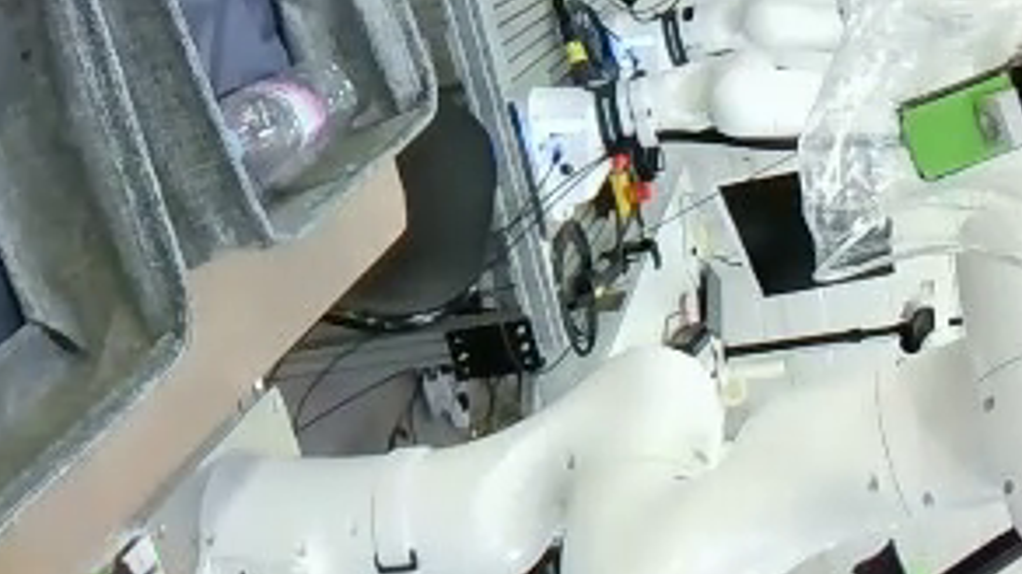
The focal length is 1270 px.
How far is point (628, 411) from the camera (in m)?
0.901
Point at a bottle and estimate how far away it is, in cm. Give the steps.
Position in the image: (285, 120)
Edges: (275, 79), (315, 160)
Apparent span = sqrt((315 - 275)^2 + (160 - 79)^2) = 90 px
Actual span: about 6.1 cm
Depth = focal length * actual span / apparent span = 1270 * 6.1 / 90 = 86.1 cm
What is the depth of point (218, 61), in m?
0.818
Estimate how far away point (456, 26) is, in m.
1.937
